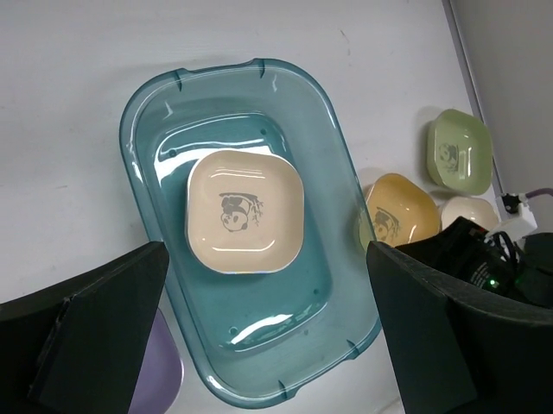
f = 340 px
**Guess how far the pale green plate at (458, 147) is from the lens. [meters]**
0.618

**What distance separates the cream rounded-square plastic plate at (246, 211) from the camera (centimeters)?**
42.2

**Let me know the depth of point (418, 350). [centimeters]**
9.9

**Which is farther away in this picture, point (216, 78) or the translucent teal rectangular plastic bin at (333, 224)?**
translucent teal rectangular plastic bin at (333, 224)

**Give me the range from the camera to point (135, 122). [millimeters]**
326

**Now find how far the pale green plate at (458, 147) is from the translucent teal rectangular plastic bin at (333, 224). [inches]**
12.9

